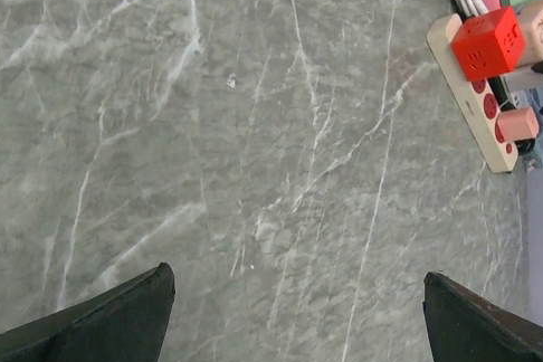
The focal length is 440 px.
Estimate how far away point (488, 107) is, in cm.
61.6
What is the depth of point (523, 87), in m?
0.65
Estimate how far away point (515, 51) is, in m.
0.53
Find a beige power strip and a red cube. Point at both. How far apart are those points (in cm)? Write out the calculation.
Beige power strip: pixel (476, 101), depth ≈ 59.7 cm
Red cube: pixel (488, 45), depth ≈ 51.9 cm
Gap across the image ≈ 4.7 cm
Depth gap = 59.7 − 51.9 = 7.8 cm
Distance = √(gap across the image² + depth gap²) = √(4.7² + 7.8²) = 9.1 cm
